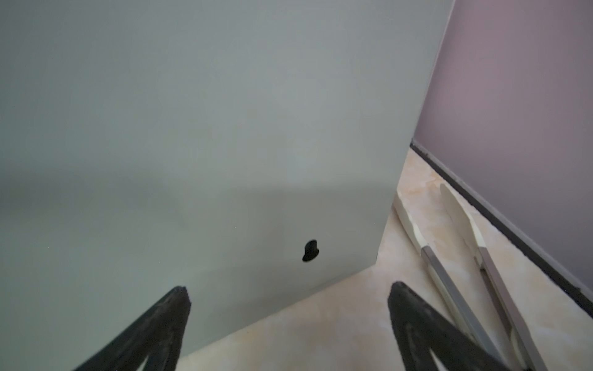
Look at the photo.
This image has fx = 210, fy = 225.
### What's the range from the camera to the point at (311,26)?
Approx. 7.8 cm

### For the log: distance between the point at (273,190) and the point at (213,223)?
Approx. 3.4 cm

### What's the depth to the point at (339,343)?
Approx. 17.0 cm

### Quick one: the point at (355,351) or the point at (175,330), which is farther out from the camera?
The point at (355,351)

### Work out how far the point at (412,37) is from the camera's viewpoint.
Approx. 9.8 cm

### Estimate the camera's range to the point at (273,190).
Approx. 11.1 cm

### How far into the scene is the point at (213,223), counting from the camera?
Approx. 10.7 cm

